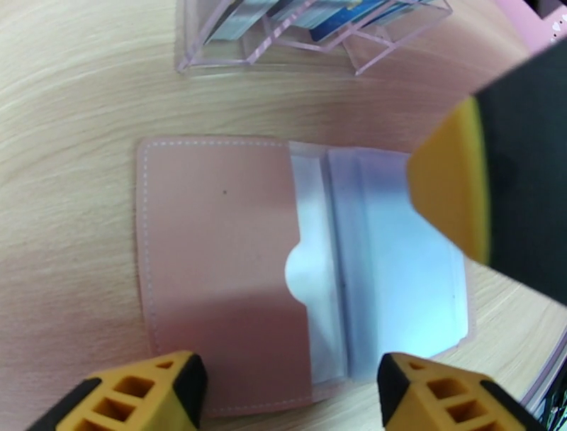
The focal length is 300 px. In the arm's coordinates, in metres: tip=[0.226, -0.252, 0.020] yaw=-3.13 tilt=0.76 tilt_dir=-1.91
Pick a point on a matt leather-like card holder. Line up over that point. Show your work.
Matt leather-like card holder: at (212, 269)
Spot straight below the gripper: (278, 357)
Gap right in the image ≈ -0.025 m
Gap up in the image ≈ 0.033 m
Image right, in the arm's axes = (cos(yaw), sin(yaw)) = (cos(-3.13), sin(-3.13)) = (-1.000, -0.012)
Image up, in the arm's axes = (-sin(yaw), cos(yaw)) = (0.012, -1.000)
Move = gap right × image right + gap up × image up = -0.025 × (-1.000, -0.012) + 0.033 × (0.012, -1.000) = (0.025, -0.033) m
Goal = tip + move = (0.226, -0.252) + (0.025, -0.033) = (0.251, -0.285) m
Length of the move = √(0.025² + (-0.033)²) = 0.041 m
Already lined up (within 0.02 m)? 0.041 ≥ 0.02, so no
